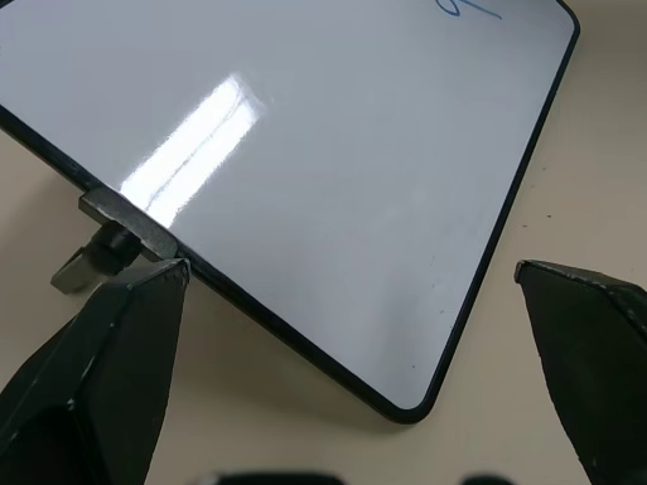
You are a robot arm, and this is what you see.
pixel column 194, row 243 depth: 5.9 inches
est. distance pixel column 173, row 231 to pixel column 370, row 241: 2.7 inches
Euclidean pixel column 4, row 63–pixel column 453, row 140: 6.5 inches
